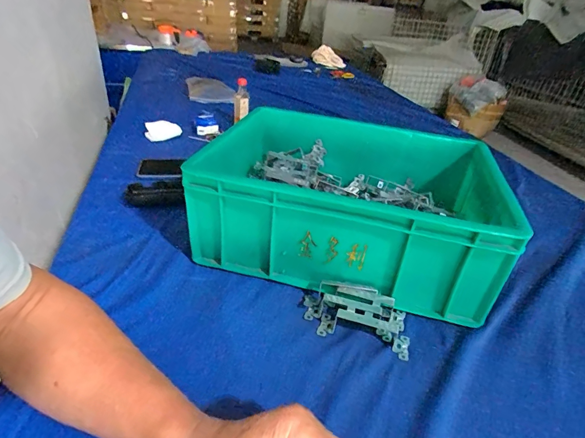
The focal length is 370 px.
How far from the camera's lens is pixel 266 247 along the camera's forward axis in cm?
48.0

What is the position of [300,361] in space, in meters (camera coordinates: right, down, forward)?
(0.010, 0.165, 0.429)

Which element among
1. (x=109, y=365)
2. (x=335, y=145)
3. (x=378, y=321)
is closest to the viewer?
(x=109, y=365)

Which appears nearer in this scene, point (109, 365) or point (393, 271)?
point (109, 365)

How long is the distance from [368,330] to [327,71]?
1458 millimetres

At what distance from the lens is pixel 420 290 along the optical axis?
45.3cm

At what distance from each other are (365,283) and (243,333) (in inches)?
6.48

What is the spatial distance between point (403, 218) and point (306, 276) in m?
0.153

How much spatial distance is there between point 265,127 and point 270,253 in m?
0.287

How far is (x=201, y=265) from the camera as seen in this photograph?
515 millimetres

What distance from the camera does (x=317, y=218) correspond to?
43.3 centimetres

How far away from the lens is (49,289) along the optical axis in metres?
0.351

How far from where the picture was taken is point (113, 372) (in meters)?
0.314

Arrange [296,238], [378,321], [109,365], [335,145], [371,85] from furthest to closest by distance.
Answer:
1. [371,85]
2. [335,145]
3. [296,238]
4. [378,321]
5. [109,365]

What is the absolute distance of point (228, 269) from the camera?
51.2 centimetres

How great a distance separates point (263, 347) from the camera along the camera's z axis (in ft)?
1.470

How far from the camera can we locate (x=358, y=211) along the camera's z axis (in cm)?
41.4

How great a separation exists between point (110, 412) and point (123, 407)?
0.011 meters

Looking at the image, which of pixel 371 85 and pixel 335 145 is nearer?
pixel 335 145

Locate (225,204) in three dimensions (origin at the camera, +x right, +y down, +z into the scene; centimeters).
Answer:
(-8.1, -1.8, 45.8)

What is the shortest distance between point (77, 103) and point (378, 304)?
1391 mm

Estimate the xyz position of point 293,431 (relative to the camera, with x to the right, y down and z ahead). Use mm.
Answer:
(1, 144, 252)

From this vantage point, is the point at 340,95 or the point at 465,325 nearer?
the point at 465,325
